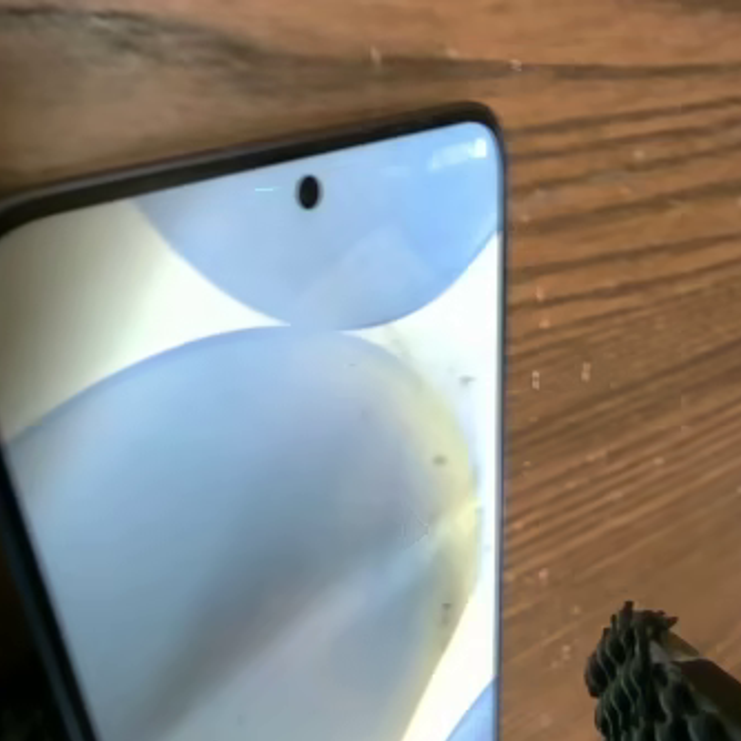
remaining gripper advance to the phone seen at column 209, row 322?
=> 0.7 cm
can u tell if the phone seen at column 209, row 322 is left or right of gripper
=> Left
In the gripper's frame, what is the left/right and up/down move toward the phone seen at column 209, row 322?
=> 1.3 cm left / 4.4 cm up
